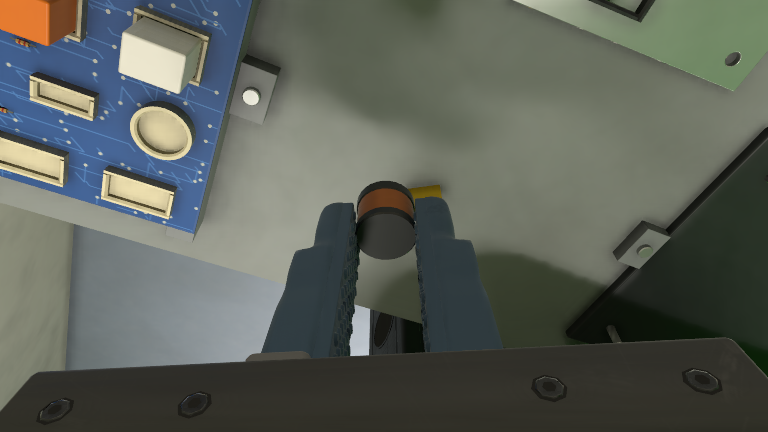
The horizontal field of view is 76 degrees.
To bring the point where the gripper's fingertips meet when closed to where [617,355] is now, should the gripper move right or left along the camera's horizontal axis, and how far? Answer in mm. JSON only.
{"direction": "right", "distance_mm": 34}

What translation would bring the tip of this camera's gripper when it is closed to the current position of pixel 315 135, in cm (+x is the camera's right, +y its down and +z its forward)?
(-3.5, -4.3, 7.7)

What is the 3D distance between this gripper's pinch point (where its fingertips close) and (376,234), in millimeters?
9

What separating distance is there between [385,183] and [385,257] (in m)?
0.025

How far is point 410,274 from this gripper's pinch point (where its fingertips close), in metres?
0.139

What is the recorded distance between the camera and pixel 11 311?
1138 millimetres

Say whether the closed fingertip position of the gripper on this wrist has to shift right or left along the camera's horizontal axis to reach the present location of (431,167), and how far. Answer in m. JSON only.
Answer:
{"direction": "right", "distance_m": 0.024}

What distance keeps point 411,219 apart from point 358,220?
0.017 m

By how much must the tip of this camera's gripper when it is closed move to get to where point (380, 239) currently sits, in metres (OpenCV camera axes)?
(-0.002, 0.004, -0.007)

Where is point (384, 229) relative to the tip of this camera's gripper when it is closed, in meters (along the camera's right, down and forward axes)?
(-0.001, 0.001, -0.010)

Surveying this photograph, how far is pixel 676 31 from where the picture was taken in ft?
0.685

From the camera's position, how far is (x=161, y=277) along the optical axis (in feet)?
4.818

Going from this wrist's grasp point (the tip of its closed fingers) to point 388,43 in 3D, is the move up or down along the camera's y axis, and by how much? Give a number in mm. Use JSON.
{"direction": "up", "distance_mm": 79}

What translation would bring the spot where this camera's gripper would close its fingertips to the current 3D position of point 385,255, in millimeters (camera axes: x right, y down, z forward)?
(0, 10, -3)

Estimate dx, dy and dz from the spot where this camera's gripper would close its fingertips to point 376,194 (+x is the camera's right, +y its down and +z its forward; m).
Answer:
(-0.003, -0.010, -0.004)

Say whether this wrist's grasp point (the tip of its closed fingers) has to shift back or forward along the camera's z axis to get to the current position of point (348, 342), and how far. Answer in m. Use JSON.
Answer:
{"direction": "back", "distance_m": 0.043}

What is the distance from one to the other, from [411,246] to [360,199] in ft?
0.078

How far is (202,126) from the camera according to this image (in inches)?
8.42

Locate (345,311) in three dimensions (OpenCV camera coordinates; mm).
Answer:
(-9, 24, 120)

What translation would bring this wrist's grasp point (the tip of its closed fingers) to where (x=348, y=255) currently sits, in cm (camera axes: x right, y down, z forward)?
(-1.0, 0.7, -3.1)
